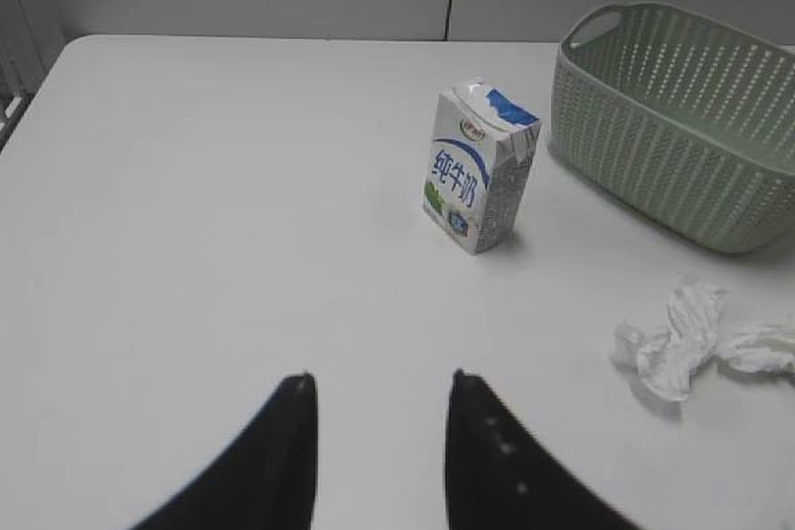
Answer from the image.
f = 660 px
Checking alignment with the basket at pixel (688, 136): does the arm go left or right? Right!
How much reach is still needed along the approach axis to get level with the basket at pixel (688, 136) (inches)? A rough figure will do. I'd say 14in.
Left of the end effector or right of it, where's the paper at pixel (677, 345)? Right, no doubt.
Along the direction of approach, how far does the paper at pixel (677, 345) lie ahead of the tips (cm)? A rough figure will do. About 29cm along the axis.
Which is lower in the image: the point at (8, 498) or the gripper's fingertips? The point at (8, 498) is lower in the image.
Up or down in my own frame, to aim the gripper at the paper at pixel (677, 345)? Go down.
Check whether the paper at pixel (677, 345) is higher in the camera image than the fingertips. Yes.
